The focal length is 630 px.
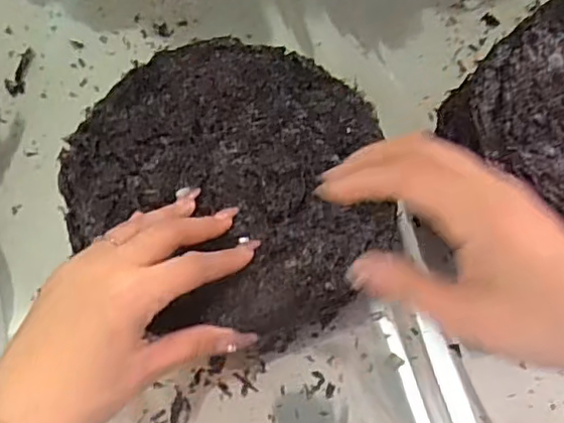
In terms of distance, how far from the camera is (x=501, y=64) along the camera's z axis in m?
0.41

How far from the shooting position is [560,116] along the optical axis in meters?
0.40

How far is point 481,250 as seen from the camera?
0.28m

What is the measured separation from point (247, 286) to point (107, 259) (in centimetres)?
8.4

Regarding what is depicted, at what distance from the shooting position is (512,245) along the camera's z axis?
0.883 feet

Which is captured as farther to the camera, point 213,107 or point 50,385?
point 213,107

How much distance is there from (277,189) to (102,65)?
0.740ft

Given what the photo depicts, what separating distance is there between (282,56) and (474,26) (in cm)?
21.0

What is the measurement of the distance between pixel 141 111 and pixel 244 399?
0.22m

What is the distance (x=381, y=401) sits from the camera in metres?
0.45

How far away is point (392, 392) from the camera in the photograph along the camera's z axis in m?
0.45

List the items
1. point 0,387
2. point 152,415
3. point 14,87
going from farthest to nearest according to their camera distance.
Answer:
point 14,87 > point 152,415 > point 0,387

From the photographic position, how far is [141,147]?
16.39 inches

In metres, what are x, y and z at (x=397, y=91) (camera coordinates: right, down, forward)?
(0.096, -0.100, 0.525)

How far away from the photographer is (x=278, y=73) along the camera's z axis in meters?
0.44

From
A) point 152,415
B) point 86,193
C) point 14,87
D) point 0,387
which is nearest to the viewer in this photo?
point 0,387

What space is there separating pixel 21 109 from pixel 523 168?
0.39 m

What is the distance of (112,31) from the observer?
54.7cm

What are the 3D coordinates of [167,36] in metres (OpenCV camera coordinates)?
(-0.100, -0.153, 0.548)

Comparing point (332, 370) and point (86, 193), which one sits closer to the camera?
point (86, 193)

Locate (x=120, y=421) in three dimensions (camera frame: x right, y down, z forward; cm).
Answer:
(-11.6, 15.1, 44.9)

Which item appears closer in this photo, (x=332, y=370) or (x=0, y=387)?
(x=0, y=387)

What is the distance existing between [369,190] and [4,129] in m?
0.35
